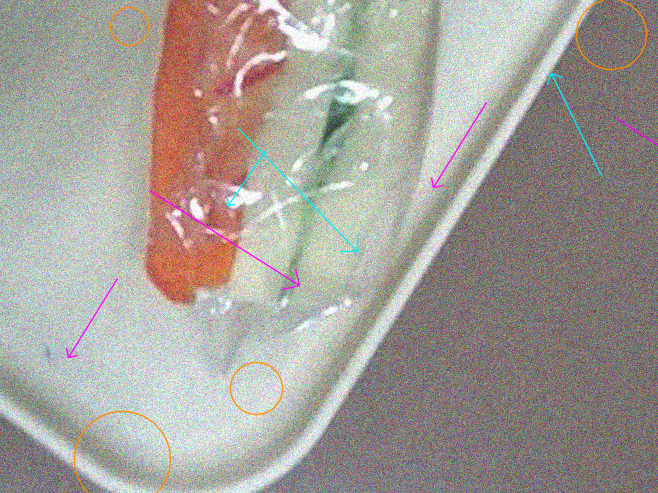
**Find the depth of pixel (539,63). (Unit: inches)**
8.3 in

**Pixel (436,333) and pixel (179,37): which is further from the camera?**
pixel (436,333)

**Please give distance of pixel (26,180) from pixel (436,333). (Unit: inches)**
3.8 in

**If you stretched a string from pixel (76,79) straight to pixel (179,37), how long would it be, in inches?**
2.6 in

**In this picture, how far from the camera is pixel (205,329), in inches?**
7.5 in

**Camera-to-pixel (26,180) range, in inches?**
7.5 in

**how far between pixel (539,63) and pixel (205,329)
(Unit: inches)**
4.0 in

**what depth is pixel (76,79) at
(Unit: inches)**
7.7 in

